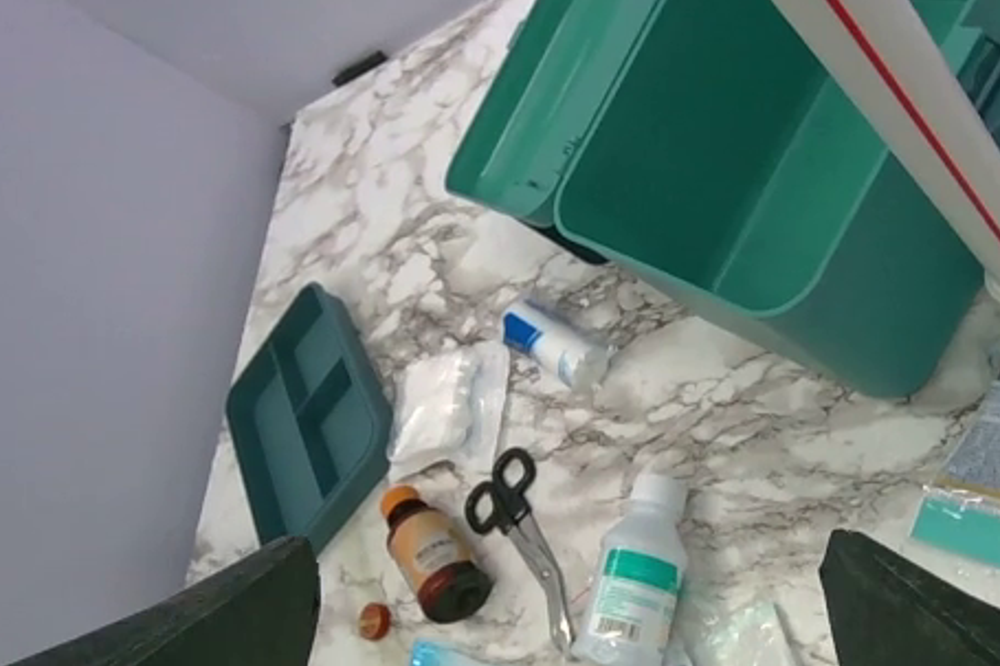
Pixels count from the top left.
<question>In photo terms, if a rope tied to the dark teal compartment tray seen at (306,407) is pulled rightwards, does the dark teal compartment tray seen at (306,407) move toward the centre or away from the centre?</question>
<answer>Toward the centre</answer>
<question>Cropping away the half of the image with the dark teal compartment tray seen at (306,407), which half would be kept, right or left?</question>
<answer>Right</answer>
